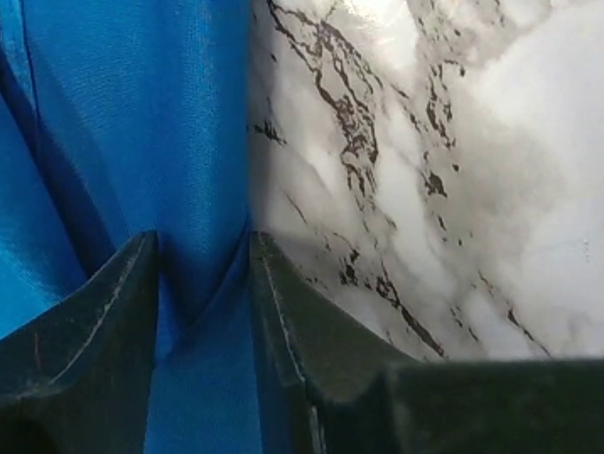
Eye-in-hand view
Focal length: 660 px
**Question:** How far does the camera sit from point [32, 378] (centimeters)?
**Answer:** 7.1 cm

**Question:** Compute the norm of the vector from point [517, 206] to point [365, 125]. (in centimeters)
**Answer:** 3.2 cm

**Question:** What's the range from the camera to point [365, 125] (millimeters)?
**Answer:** 131 mm

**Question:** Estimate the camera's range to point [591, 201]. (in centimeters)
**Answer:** 11.9 cm

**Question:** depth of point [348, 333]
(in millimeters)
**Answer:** 92 mm

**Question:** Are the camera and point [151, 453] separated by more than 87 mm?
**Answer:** Yes

